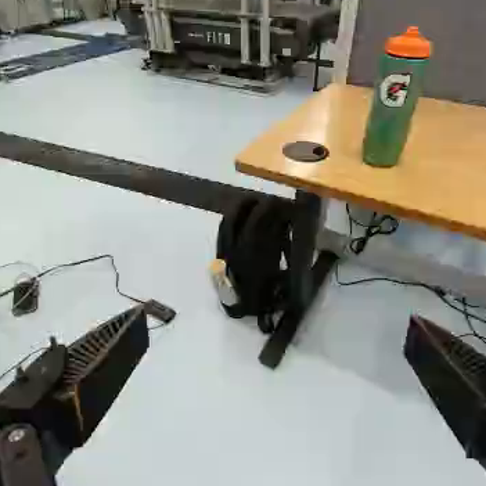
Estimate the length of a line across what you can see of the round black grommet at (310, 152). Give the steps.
Physical size ≈ 9.3 cm
Endpoints: (283, 152), (328, 152)
Size in the image = 328 - 283 = 45 px
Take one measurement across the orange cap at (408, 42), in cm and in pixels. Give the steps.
Physical size ≈ 6.4 cm
Endpoints: (387, 42), (429, 42)
Size in the image = 429 - 387 = 42 px
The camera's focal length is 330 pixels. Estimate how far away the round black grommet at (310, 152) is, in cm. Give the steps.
Depth = focal length × physical size / size in the image = 330 × 9.3 / 45 = 68.2 cm
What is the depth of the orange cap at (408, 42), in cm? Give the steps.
Depth = focal length × physical size / size in the image = 330 × 6.4 / 42 = 50.3 cm
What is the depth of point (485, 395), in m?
0.119
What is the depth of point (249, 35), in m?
2.749
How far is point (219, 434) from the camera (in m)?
0.944
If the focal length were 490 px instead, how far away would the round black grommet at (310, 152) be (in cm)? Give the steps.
Depth = focal length × physical size / size in the image = 490 × 9.3 / 45 = 101.3 cm
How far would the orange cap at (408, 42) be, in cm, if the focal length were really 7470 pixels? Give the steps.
Depth = focal length × physical size / size in the image = 7470 × 6.4 / 42 = 1138.3 cm
